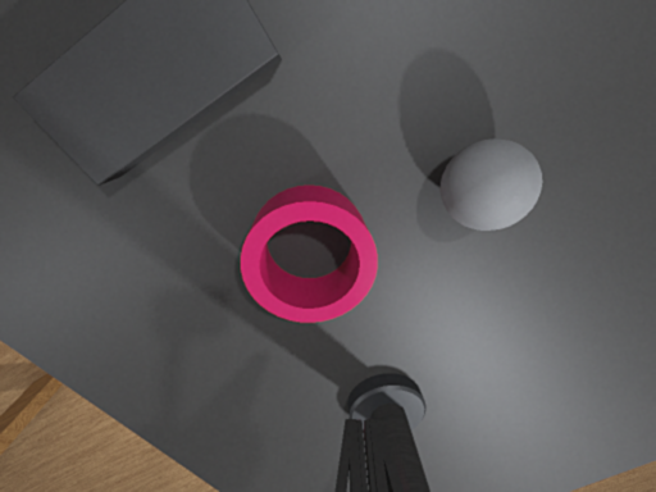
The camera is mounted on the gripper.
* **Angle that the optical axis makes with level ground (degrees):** 65
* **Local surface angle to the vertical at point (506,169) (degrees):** 56
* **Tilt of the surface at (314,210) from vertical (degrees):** 90
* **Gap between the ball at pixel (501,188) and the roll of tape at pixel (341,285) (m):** 0.061
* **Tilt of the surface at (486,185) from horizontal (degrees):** 36
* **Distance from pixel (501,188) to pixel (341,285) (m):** 0.138
